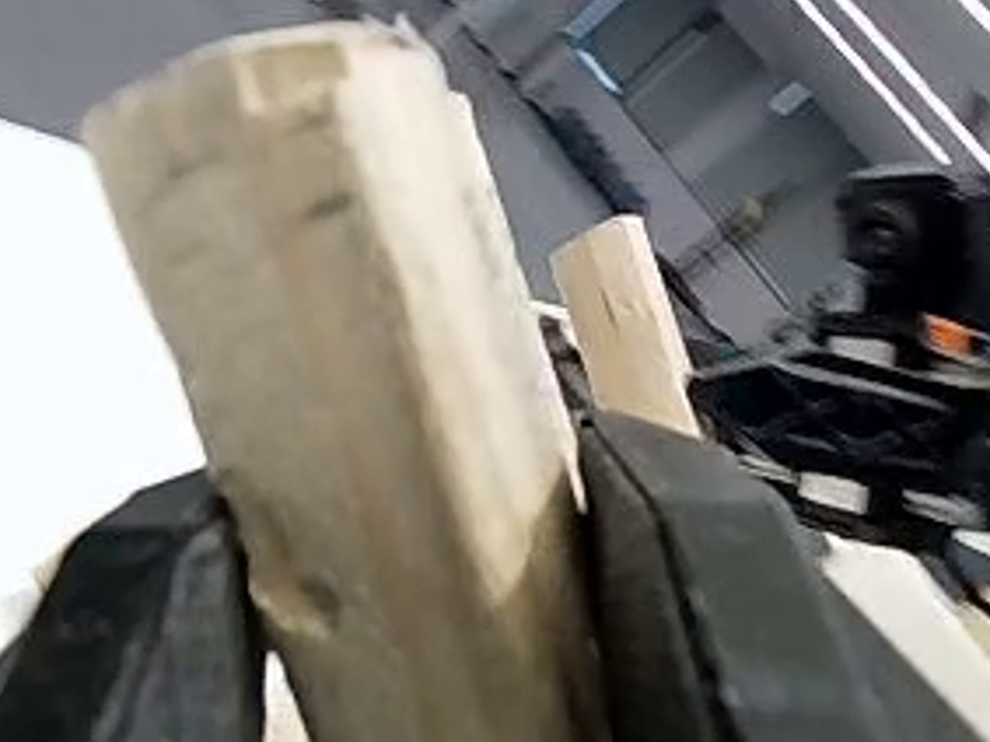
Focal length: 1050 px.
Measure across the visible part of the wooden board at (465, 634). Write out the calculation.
Physical span ~ 2.3 cm
Edge pixels: (303, 695), (579, 593)
Span in pixels = sqrt((579 - 303)**2 + (695 - 593)**2) = 294 px
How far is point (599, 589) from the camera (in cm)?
8.1
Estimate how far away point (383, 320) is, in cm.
7.3
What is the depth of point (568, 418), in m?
0.085
